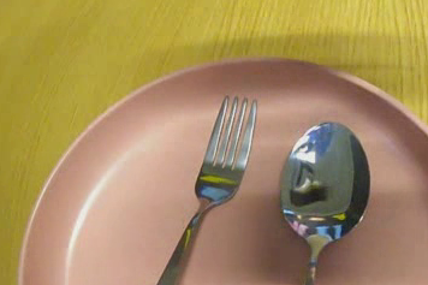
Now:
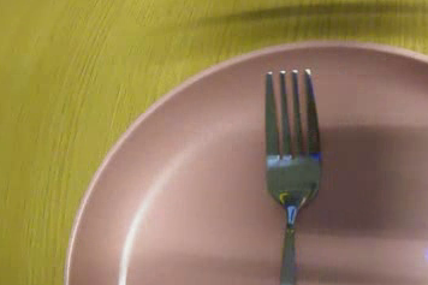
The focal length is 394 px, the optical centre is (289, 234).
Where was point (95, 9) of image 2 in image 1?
[62, 43]
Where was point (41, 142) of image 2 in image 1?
[8, 156]
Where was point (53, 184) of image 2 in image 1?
[15, 192]
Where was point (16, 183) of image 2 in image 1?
out of view
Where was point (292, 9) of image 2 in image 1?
[219, 42]
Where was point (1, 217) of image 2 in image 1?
out of view
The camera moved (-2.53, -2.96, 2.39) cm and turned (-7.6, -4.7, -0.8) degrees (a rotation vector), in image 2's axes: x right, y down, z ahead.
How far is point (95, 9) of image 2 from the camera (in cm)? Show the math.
Same point in image 1: (62, 43)
Lens distortion: too large to triangulate
Depth ≈ 20.3 cm
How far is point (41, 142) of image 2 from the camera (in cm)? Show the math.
Same point in image 1: (8, 156)
Lens distortion: too large to triangulate
Depth ≈ 20.0 cm
